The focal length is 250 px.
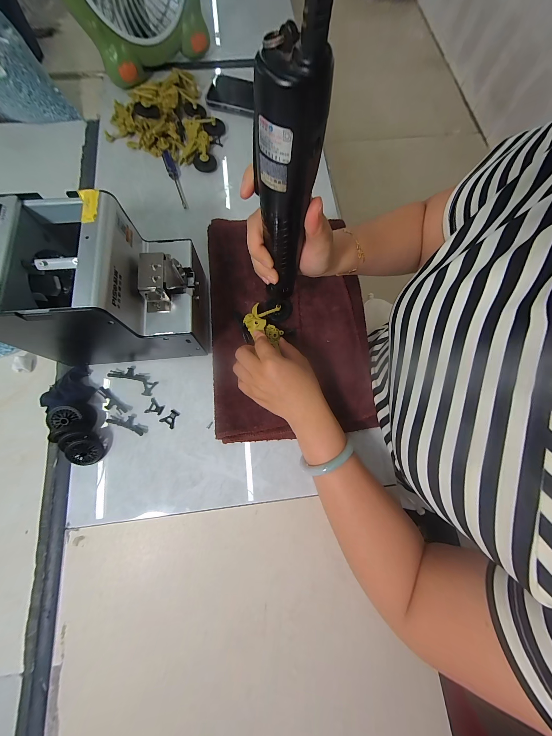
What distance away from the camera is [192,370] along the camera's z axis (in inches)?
13.55

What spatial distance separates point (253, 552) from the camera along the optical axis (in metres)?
0.29

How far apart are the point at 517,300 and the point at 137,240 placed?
374 mm

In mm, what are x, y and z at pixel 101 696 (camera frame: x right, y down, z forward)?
(-178, 334, 253)

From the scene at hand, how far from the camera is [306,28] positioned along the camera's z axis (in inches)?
3.99

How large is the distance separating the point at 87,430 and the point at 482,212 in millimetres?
457

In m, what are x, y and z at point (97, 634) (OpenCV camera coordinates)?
(-0.191, 0.285, 0.266)

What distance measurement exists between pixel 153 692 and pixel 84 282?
16.19 inches

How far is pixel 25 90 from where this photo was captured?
0.42m

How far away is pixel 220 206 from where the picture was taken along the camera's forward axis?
16.41 inches

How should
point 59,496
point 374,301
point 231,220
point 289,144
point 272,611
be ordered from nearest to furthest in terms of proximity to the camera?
point 289,144
point 272,611
point 59,496
point 231,220
point 374,301

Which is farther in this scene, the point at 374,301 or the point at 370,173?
the point at 370,173

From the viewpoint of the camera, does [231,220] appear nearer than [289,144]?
No

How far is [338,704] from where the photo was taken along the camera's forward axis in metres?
0.28

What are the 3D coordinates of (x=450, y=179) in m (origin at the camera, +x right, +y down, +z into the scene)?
(1.131, -1.218, 1.609)

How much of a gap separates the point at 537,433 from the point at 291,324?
0.27 meters

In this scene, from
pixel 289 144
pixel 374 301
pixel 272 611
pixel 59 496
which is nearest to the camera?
pixel 289 144

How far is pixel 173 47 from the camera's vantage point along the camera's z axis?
1.629ft

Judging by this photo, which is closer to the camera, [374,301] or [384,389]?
[384,389]

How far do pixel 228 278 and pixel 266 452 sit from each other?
0.26m

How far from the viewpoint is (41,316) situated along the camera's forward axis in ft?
0.69

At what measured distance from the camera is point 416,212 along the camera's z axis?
32.3 cm

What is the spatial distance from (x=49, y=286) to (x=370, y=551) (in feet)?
1.40
